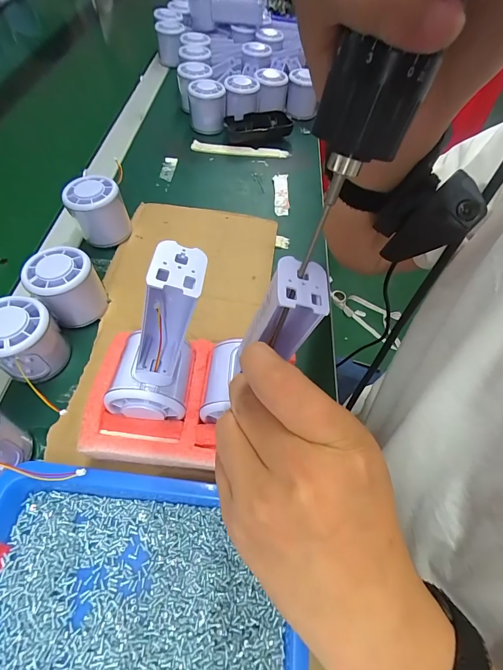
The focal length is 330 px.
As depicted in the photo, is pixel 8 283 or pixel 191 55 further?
pixel 8 283

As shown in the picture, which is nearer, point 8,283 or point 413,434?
point 413,434

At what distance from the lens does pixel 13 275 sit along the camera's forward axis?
709 millimetres

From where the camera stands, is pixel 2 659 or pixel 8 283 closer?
pixel 2 659

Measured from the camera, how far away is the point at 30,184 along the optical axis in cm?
66.5

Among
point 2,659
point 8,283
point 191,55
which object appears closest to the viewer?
point 2,659

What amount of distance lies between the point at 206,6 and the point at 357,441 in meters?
0.758

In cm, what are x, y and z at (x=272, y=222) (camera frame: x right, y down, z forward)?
(2.6, -14.2, 42.0)

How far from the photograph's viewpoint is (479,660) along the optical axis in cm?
14.4

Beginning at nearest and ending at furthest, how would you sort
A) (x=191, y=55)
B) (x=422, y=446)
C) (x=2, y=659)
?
1. (x=2, y=659)
2. (x=422, y=446)
3. (x=191, y=55)

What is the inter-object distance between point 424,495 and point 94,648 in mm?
258

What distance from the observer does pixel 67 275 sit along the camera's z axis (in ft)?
0.943

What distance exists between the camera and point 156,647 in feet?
0.665

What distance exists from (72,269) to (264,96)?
1.386 feet

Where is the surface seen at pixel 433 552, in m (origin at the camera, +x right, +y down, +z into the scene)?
(0.147, 0.176, 0.268)

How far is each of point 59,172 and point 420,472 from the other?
0.823m

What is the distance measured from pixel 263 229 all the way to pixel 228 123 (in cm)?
22.2

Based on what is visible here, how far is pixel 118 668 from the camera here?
0.196 meters

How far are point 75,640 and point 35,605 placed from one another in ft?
0.108

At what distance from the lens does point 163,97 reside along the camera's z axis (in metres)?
0.504

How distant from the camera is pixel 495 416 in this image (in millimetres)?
226

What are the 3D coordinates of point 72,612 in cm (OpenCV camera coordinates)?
(-11.4, 17.6, 21.1)

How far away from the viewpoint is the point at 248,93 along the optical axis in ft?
1.635
